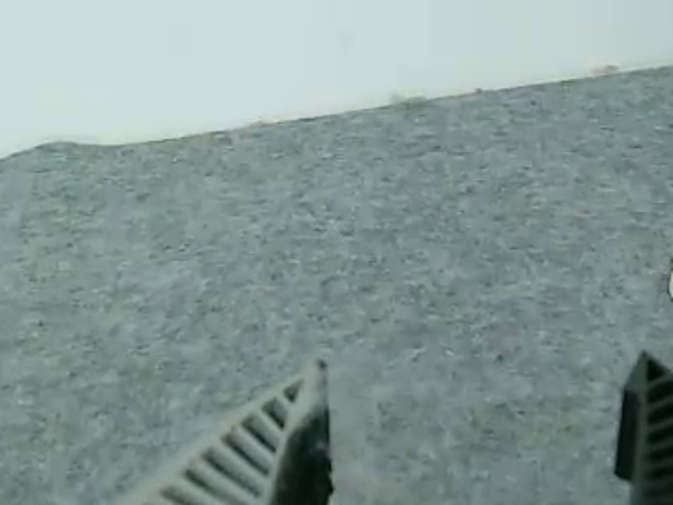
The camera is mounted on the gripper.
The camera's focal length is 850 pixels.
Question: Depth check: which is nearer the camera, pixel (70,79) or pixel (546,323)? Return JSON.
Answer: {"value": "pixel (546,323)"}

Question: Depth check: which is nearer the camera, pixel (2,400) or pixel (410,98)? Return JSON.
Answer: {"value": "pixel (2,400)"}

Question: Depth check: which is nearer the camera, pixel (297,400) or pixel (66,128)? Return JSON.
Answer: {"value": "pixel (297,400)"}

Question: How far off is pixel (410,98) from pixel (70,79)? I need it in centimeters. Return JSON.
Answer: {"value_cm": 17.1}

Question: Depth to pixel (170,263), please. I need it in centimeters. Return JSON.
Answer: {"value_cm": 37.3}

